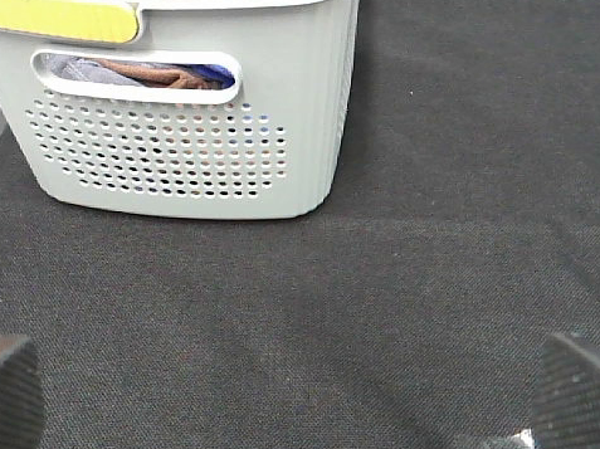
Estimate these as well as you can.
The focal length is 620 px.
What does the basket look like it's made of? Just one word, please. Plastic
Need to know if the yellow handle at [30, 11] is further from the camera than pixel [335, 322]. nope
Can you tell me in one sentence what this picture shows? A light grey basket with a yellow-gripped handle and some fabric inside sits on a dark cloth surface, with the gripper's ridged fingers showing at the lower corners.
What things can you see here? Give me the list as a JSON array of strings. ["light grey basket", "yellow handle grip", "fabric items inside the basket", "dark cloth surface", "ridged gripper fingers", "small shiny clear item at the bottom edge"]
